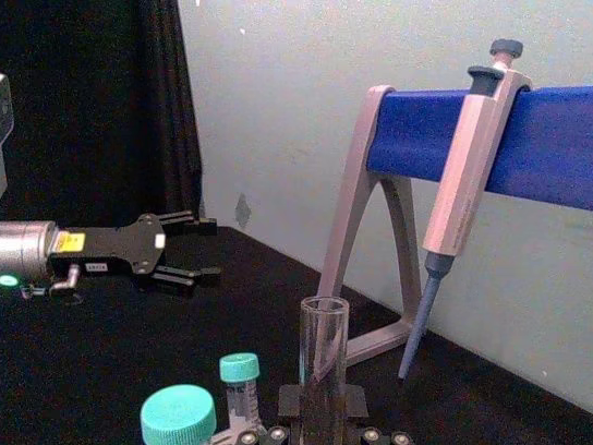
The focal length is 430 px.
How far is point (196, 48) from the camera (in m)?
0.888
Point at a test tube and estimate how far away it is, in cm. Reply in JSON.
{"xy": [324, 322], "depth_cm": 13.8}
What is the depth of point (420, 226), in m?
0.496
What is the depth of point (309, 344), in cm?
14.1
